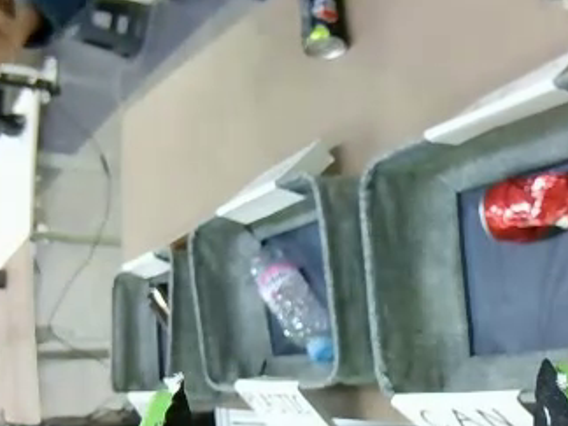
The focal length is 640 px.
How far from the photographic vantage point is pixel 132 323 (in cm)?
112.4

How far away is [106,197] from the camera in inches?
136.11

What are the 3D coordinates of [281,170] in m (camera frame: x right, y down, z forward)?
(-0.003, -0.048, 0.723)

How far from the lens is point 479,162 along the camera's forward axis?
572 mm

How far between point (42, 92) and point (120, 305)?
133.3cm

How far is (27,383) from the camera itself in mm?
1914

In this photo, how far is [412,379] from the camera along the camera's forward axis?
1.826 ft

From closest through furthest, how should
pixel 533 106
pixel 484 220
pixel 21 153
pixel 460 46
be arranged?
pixel 533 106
pixel 484 220
pixel 460 46
pixel 21 153

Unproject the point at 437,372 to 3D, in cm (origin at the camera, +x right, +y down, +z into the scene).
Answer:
(14.2, 14.9, 57.3)

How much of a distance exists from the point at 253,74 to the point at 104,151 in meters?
3.094

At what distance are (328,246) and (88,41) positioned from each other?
3284 millimetres

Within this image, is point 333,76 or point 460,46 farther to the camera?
point 333,76

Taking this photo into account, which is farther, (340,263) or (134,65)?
(134,65)

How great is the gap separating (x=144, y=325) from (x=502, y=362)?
2.439 ft

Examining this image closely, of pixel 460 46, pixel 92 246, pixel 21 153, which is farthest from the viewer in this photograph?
pixel 92 246

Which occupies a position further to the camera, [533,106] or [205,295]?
[205,295]

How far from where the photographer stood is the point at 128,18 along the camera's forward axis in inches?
139.19

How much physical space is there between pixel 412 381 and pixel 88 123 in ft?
13.038

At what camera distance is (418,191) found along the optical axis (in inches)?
24.05

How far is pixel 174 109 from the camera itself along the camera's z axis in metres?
1.153

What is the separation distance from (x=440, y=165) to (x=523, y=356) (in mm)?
192

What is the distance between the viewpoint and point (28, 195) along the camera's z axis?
200.3 cm

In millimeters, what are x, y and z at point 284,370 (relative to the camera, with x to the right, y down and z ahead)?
(0, 202, 803)
